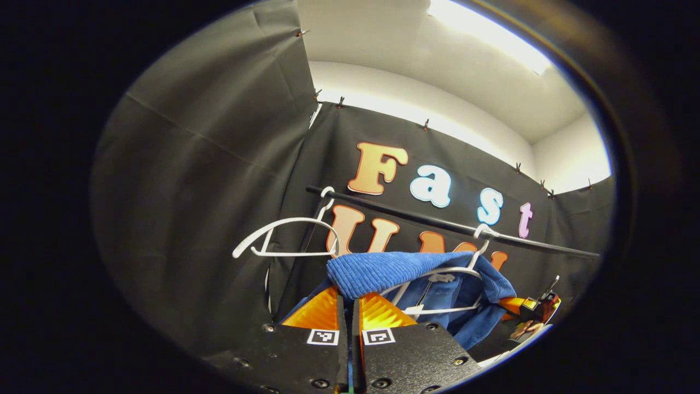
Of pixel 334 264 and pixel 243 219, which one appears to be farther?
pixel 243 219

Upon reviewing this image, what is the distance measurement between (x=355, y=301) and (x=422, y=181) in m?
0.801

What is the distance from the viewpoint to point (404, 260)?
0.517 feet

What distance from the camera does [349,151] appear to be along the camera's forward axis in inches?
34.92

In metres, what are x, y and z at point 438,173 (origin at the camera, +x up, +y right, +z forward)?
(0.151, 0.455, 0.805)

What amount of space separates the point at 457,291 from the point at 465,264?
0.229 ft

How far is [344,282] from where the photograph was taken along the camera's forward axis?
0.411ft

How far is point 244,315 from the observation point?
1.972 feet

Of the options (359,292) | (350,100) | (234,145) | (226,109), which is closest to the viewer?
(359,292)

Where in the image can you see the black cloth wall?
(191,191)

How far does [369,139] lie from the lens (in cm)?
90.7

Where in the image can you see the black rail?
[437,221]

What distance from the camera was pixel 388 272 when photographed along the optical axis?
137mm

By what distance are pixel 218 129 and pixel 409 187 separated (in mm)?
817

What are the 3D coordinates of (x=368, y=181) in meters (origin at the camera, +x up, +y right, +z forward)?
(0.099, 0.090, 0.827)

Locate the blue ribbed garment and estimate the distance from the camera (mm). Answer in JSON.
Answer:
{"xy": [394, 271], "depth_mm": 140}

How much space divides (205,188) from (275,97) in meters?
0.468

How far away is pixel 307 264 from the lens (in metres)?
0.830

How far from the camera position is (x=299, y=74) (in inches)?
22.71
